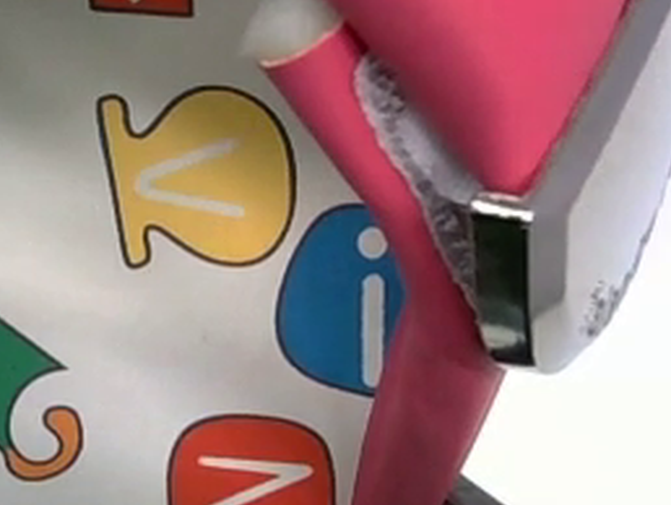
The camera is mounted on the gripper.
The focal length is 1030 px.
what's the real distance point (219,19) to point (555,269)
Reply in plain English.
~4.5 cm

How far away does point (555,269) sit from the point where this was shot? Reply in plain English.
Somewhere near 8.0 cm.

What's the camera's distance to point (219,19)? Reply in plain English.
10.5 cm.

does point (227,303) sit further than 27 cm away from the lens
True or false?
false

Which is the more distant of point (355,449) and point (560,173)? Reply in plain English.
Point (355,449), I'd say.

Tell me the distance from the viewpoint to point (84,118). Reply in plain English.
The camera is 10.8 cm from point (84,118).

Along the viewing direction, how far away is point (235,368)? Reply in plain English.
Looks like 11.4 cm.

Find the real distance, not the image one, between point (235,368) and point (84,118). Reply in plain English.
Roughly 3.2 cm in a straight line.

